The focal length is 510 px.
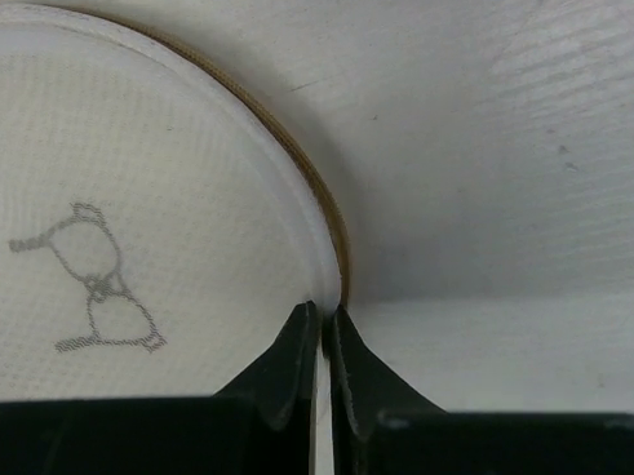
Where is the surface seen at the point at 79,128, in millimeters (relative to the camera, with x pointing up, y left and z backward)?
(29, 63, -136)

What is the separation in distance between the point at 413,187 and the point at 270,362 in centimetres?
6.0

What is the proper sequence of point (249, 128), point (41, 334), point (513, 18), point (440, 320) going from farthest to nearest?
point (41, 334) > point (440, 320) > point (249, 128) > point (513, 18)

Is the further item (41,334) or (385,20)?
(41,334)

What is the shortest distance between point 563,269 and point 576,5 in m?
0.07

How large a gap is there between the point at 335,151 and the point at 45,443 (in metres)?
0.11

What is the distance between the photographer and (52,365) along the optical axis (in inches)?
7.03

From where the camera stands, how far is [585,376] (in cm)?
15.3

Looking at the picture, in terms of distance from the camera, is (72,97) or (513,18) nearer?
(513,18)

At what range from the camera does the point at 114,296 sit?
0.16m

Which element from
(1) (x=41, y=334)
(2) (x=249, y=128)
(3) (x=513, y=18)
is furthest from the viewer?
(1) (x=41, y=334)

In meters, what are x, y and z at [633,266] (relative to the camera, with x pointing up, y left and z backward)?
(-0.008, -0.083, -0.131)

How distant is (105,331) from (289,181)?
3.40 inches

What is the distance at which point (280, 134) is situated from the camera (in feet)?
0.43

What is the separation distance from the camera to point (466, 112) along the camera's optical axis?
0.390ft

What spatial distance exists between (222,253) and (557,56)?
0.323 ft

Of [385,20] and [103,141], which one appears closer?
[385,20]

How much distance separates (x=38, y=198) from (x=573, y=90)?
0.478 feet

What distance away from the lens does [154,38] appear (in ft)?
0.41

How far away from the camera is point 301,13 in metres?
0.12

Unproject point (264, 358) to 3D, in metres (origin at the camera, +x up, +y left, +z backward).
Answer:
(-0.024, 0.010, -0.101)

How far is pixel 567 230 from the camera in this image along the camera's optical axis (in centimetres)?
12.9

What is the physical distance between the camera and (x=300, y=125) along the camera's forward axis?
12.9 cm
